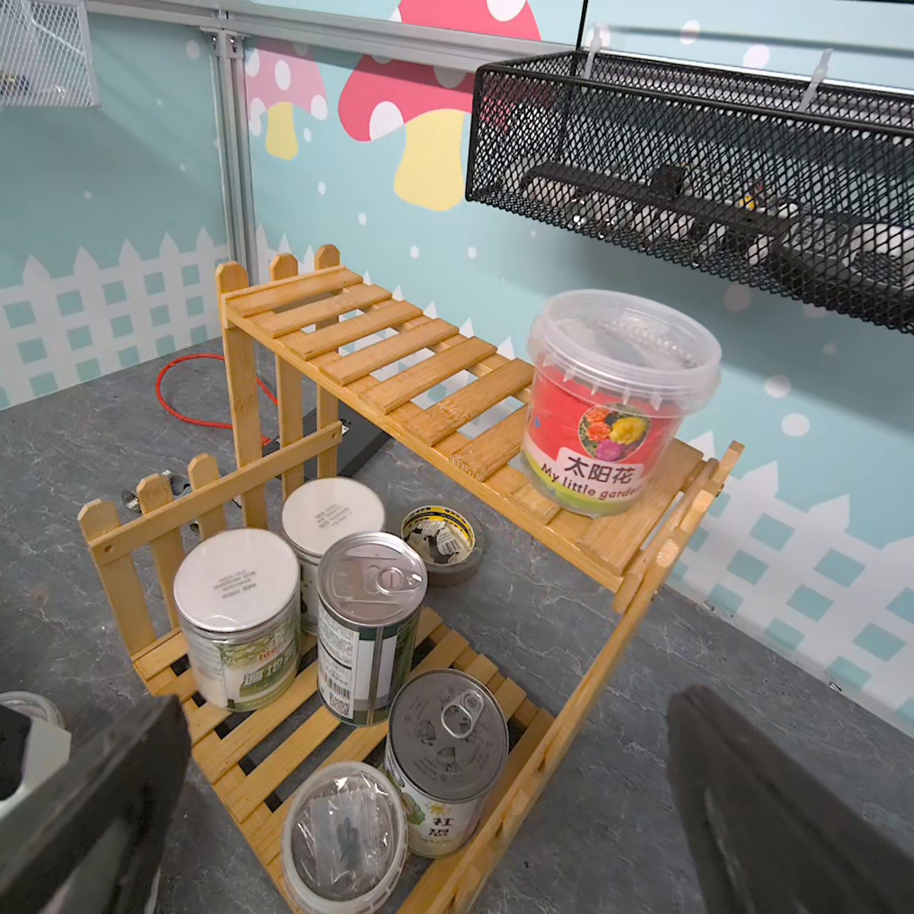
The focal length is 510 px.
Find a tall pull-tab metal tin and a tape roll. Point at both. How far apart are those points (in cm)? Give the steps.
Tall pull-tab metal tin: at (372, 569), depth ≈ 36.3 cm
Tape roll: at (443, 535), depth ≈ 56.9 cm
Difference in the image plane ≈ 6.0 cm
Depth difference = 56.9 − 36.3 = 20.6 cm
Total distance = √(difference in the image plane² + depth difference²) = √(6.0² + 20.6²) = 21.5 cm
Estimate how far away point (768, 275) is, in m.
0.31
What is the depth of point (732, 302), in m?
0.47
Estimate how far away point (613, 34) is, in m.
0.45
